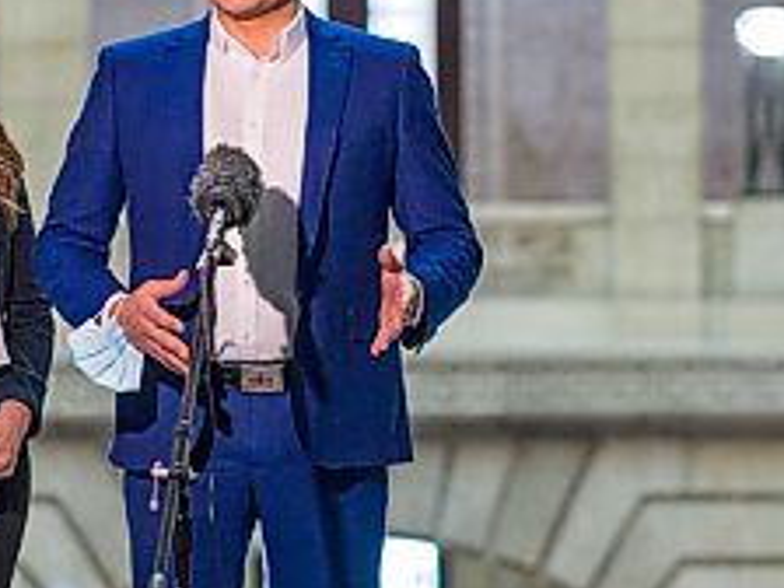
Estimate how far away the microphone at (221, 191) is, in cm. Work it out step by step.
Edges: (219, 144), (219, 240)
Real size across the line of sight ≈ 14.2 cm
Size in the image = 240 − 144 = 96 px
Focal length ≈ 3840 px
Depth = focal length × real size ÷ size in the image = 3840 × 14.2 ÷ 96 = 568.0 cm
